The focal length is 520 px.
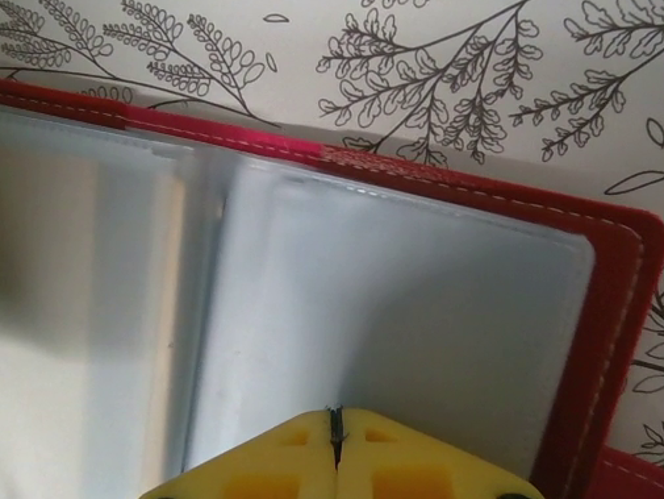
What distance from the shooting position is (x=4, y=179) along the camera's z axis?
0.354 feet

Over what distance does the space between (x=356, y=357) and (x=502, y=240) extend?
0.033 m

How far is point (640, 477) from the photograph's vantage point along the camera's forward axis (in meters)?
0.089

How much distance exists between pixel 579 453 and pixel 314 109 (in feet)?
0.254

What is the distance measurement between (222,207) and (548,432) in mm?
72

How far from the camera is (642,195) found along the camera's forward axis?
84 mm

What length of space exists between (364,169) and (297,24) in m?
0.030

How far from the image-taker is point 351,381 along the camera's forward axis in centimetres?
9.6

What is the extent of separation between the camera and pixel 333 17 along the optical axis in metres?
0.093

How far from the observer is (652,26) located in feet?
0.261

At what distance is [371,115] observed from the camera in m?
0.094

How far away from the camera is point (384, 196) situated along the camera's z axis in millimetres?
90

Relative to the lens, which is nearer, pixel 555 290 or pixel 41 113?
pixel 555 290

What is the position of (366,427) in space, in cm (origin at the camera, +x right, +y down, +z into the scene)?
(0.6, 2.9, 8.4)

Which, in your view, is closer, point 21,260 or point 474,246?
point 474,246

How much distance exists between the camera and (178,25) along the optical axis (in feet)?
0.332

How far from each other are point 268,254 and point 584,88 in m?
0.062

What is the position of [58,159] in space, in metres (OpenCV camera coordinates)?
(-0.055, -0.018, 0.103)

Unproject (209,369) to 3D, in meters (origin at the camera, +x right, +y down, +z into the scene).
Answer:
(-0.025, 0.024, 0.106)

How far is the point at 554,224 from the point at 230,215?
0.058 meters

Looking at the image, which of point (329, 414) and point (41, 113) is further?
point (41, 113)
